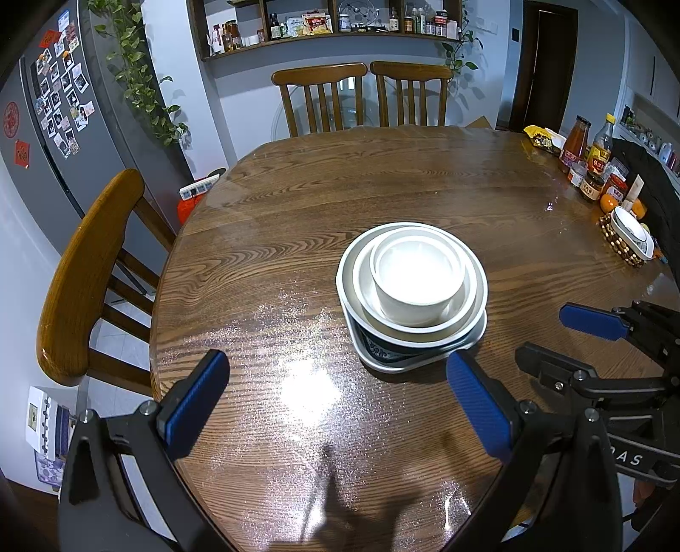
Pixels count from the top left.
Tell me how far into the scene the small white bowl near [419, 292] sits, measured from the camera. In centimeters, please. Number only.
21
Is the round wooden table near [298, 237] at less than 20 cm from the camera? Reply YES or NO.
NO
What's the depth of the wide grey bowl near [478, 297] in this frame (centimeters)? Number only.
21
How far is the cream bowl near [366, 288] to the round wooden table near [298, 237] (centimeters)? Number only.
18
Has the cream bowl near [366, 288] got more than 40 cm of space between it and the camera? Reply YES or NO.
NO
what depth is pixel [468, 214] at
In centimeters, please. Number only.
38
